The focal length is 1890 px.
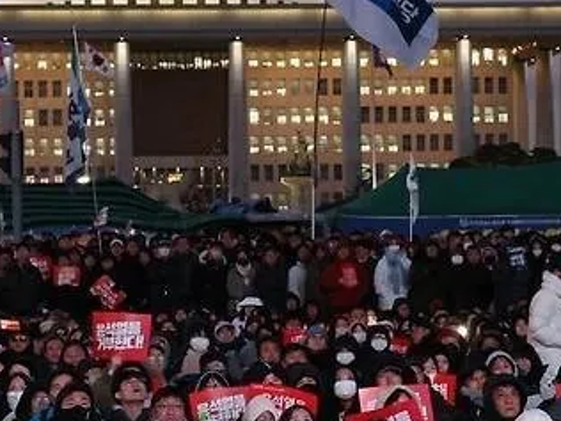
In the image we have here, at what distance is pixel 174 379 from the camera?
45.1 ft

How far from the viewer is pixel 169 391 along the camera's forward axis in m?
9.68

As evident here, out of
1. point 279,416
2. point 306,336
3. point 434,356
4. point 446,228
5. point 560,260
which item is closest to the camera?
point 279,416

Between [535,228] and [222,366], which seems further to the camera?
[535,228]

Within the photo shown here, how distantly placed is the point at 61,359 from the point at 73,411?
3.84 meters

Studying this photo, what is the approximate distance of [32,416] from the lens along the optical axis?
10.3 meters

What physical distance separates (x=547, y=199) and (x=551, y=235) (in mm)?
5495

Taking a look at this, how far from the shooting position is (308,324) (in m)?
16.3

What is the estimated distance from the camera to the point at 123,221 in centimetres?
3290

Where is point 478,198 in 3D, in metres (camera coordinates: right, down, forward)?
(3.13, -0.20, 30.27)

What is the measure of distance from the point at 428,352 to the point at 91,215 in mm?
20845

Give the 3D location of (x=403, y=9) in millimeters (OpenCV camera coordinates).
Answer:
(1244, -2027, 19254)

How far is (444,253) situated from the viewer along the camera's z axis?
22375 millimetres

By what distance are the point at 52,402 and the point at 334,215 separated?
22577mm

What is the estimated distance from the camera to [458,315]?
18464 mm

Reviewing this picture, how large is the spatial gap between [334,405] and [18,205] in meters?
12.1

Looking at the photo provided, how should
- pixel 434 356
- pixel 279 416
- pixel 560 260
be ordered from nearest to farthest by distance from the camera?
pixel 279 416, pixel 434 356, pixel 560 260

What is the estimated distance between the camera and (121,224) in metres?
32.8

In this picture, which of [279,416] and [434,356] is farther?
[434,356]

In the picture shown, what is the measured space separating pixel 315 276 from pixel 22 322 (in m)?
5.48

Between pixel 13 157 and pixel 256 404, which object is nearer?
pixel 256 404

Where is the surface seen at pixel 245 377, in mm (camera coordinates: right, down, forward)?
(-225, 1085, 12321)

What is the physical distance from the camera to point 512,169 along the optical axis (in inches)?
1217
